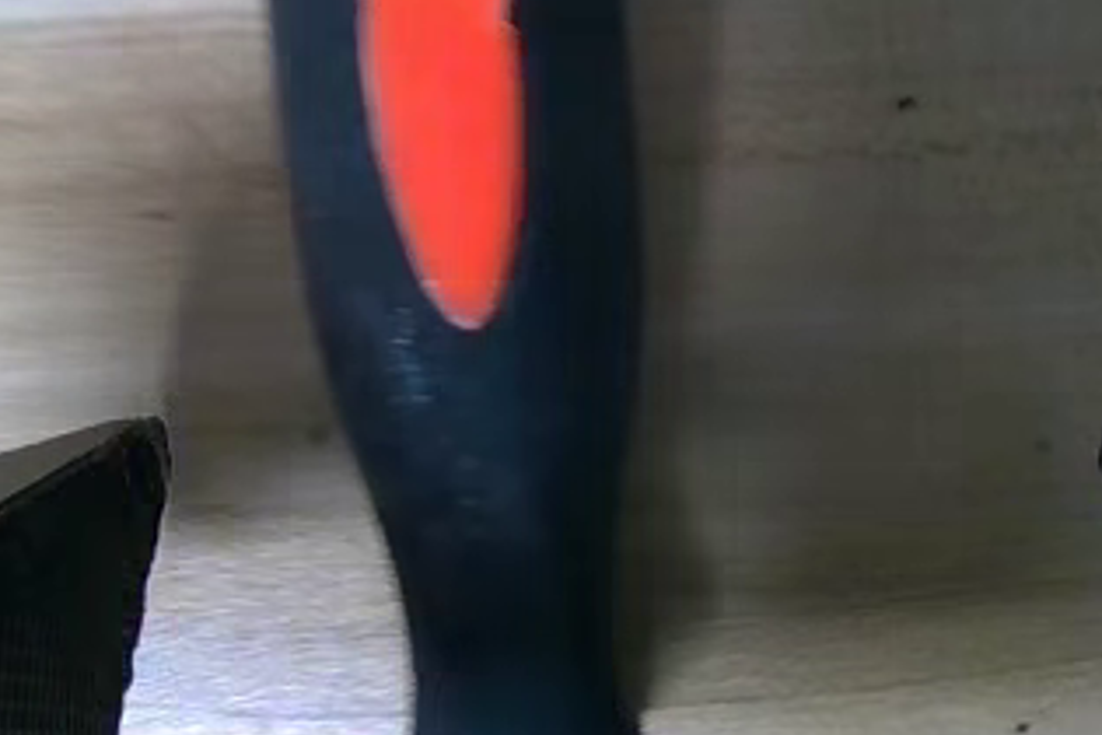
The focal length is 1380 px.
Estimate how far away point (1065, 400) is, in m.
0.113
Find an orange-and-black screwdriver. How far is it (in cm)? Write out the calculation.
Position in the image: (449, 197)
Edge pixels: (333, 391), (636, 364)
Size in the image = √((636 - 333)² + (391 - 364)²) = 304 px
True size ≈ 2.1 cm
Depth = focal length · true size / size in the image = 1380 · 2.1 / 304 = 9.5 cm
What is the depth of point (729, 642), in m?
0.113
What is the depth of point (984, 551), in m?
0.114
